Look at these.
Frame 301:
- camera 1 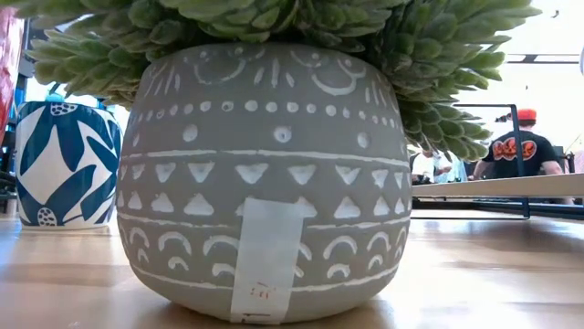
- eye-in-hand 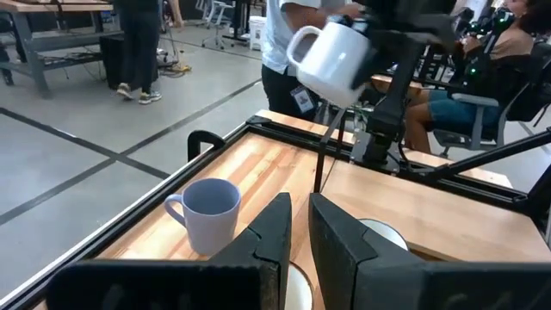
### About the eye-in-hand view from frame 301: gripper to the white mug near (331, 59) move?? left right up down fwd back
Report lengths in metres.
0.06 m right / 0.05 m up / 0.31 m forward.

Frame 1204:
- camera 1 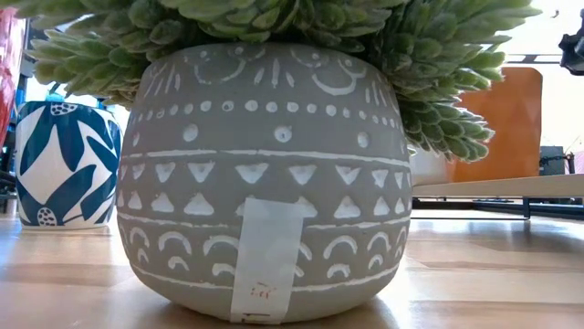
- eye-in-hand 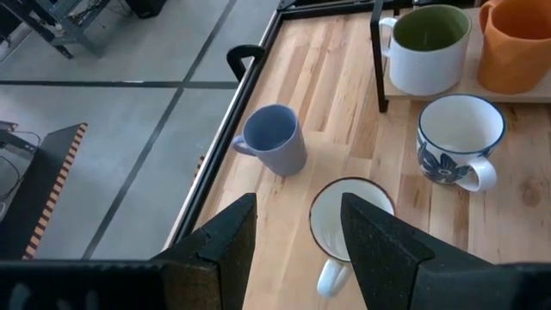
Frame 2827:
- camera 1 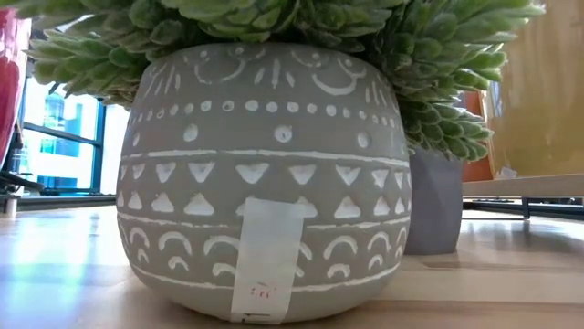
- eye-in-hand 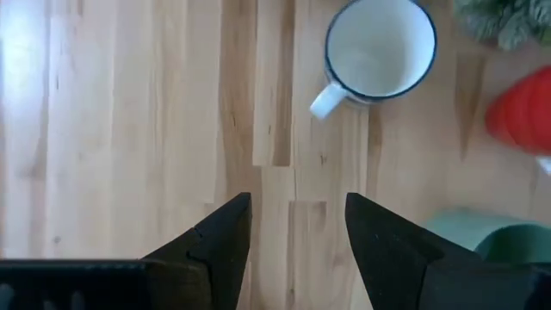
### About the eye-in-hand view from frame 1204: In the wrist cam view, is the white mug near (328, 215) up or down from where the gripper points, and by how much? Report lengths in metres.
0.11 m down.

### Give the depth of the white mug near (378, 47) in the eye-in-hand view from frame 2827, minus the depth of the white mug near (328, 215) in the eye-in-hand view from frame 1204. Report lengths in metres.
-0.09 m.

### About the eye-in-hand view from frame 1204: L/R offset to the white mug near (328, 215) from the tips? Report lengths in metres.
0.05 m right.

